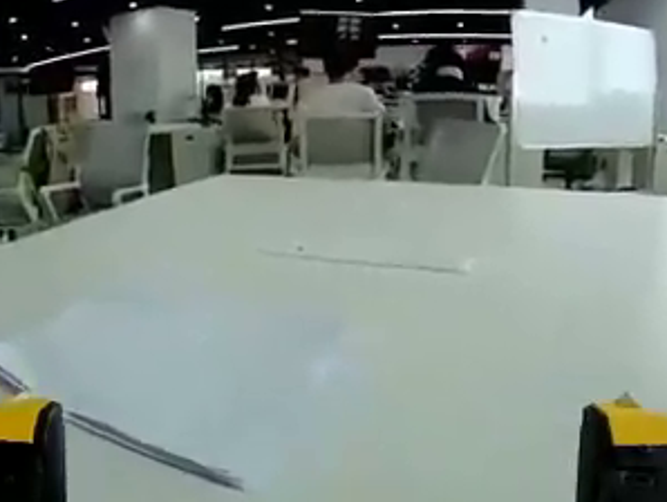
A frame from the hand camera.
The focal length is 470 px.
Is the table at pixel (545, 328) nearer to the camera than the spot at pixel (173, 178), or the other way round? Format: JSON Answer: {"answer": "table at pixel (545, 328)"}
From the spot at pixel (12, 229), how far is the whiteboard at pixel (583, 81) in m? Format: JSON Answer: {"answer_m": 3.09}
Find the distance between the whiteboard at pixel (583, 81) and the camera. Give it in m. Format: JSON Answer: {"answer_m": 1.82}
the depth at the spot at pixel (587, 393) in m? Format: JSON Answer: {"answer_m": 0.33}
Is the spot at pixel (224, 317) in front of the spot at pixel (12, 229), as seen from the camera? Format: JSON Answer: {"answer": true}
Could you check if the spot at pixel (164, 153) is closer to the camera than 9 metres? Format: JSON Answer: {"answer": true}
